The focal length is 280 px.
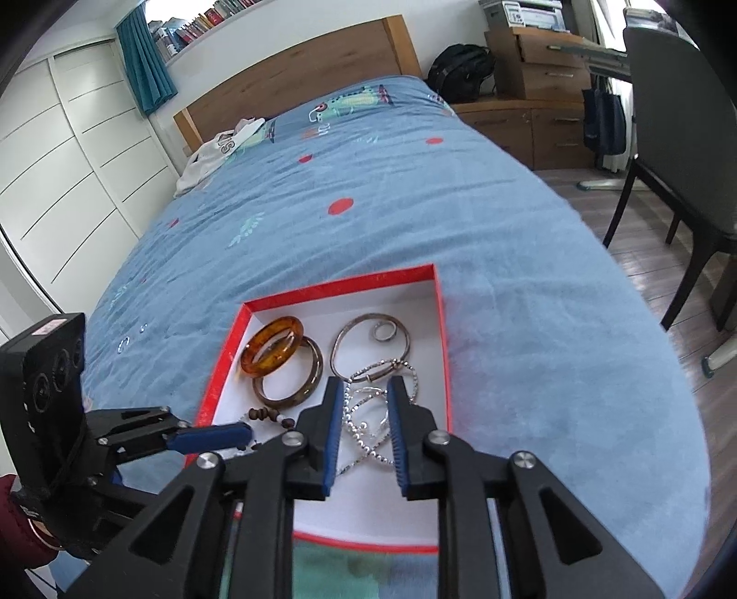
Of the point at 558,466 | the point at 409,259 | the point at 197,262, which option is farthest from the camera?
the point at 197,262

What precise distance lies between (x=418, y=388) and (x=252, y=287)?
0.843ft

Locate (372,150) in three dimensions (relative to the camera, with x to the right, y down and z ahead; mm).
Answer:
(19, -367, 578)

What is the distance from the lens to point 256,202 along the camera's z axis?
1.917 feet

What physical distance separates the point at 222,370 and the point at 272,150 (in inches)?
39.69

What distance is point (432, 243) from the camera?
0.293 metres

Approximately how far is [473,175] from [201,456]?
46.3cm

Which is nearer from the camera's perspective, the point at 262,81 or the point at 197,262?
the point at 197,262

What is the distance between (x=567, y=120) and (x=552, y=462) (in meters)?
1.679

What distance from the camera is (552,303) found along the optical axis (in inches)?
7.95

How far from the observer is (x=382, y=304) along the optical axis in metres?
0.263

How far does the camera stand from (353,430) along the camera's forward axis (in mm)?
195

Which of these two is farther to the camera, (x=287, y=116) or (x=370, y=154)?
(x=287, y=116)

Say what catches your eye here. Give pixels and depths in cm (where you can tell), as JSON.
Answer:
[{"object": "box", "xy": [440, 323]}, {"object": "blue bedspread", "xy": [369, 184], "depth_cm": 45.6}]

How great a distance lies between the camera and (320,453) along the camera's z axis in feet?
0.240

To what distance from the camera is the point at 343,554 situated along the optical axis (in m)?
0.133

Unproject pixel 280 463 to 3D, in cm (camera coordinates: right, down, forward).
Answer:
(-2.2, 4.1, 6.6)

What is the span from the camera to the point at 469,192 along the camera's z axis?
347 mm
